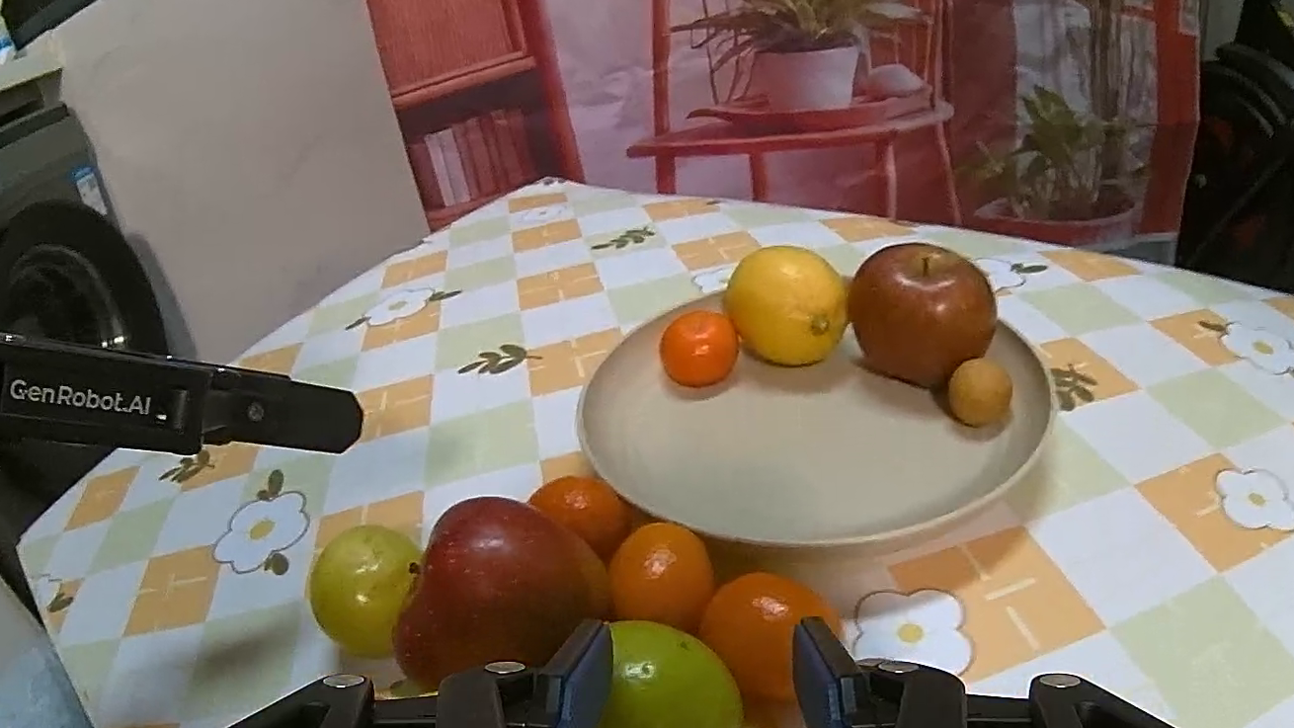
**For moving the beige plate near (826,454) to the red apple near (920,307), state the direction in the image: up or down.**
up

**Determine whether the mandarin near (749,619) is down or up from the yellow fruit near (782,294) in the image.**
down

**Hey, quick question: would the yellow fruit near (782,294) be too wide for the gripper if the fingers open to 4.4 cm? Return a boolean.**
true

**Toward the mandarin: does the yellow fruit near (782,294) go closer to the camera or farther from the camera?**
closer

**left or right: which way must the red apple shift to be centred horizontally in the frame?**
left

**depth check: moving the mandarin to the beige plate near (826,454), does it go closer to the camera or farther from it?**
farther

